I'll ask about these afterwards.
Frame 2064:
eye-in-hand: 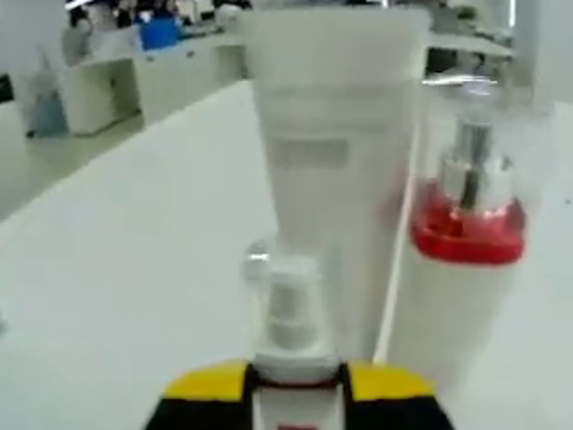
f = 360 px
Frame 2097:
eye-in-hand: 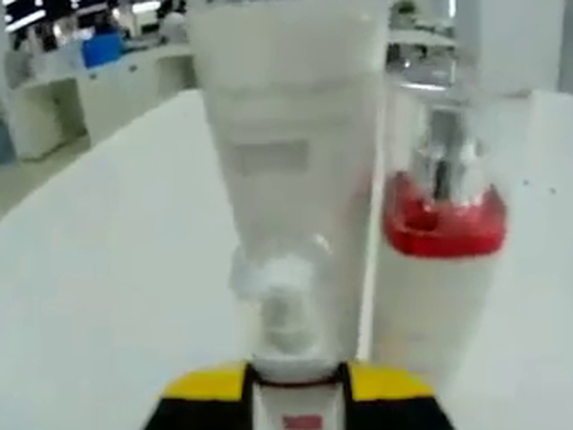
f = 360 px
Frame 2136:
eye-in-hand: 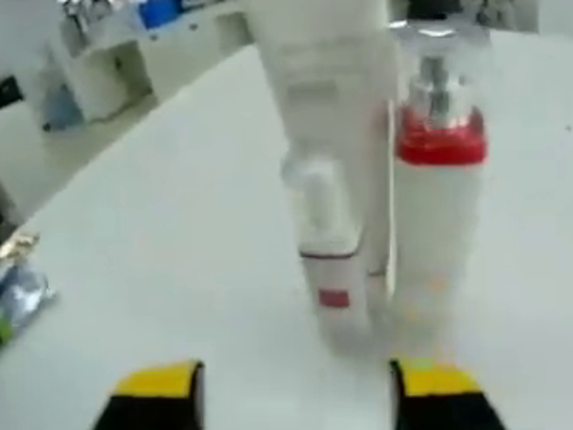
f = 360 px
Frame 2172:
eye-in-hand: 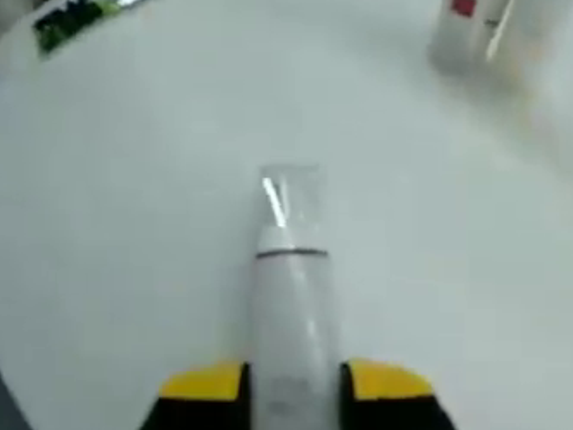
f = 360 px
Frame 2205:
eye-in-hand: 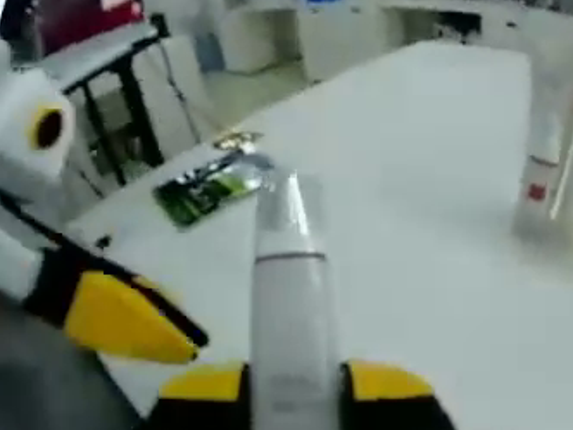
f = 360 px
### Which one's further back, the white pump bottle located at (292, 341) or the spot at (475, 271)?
spot at (475, 271)

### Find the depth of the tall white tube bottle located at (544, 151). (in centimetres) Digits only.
23.5

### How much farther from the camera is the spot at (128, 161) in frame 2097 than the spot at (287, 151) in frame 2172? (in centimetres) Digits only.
33.3

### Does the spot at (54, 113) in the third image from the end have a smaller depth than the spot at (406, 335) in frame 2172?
no

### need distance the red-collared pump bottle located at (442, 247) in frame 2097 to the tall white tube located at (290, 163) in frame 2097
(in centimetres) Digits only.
4.9

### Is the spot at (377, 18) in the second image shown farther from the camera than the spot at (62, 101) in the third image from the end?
no

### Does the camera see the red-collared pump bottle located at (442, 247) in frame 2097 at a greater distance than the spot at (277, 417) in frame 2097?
no

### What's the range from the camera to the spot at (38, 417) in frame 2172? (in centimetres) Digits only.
11.8

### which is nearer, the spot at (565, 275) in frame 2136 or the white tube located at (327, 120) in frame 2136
white tube located at (327, 120) in frame 2136

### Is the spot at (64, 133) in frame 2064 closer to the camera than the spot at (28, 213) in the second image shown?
no

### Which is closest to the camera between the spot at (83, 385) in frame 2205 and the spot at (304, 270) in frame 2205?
spot at (304, 270) in frame 2205

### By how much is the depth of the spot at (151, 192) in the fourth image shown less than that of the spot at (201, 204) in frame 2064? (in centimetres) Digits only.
20.1

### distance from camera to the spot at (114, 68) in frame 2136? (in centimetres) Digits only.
314.2

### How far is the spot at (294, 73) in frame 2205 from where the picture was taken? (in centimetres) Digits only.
341.6

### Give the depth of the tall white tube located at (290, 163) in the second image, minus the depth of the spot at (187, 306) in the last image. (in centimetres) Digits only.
-18.3

